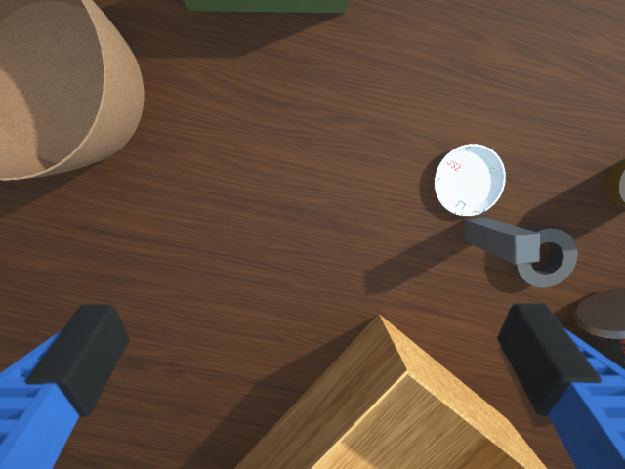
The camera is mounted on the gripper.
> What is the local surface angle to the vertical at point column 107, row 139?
6°.
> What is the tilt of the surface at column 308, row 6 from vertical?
0°.
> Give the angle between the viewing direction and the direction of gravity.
11°.
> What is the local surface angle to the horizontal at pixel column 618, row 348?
49°.
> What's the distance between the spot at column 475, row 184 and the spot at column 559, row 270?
0.116m.
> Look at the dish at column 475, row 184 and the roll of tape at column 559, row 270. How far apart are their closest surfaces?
0.043m.
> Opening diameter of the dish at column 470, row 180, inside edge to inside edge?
0.063m.
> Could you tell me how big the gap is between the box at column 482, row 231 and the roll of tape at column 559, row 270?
0.026m.
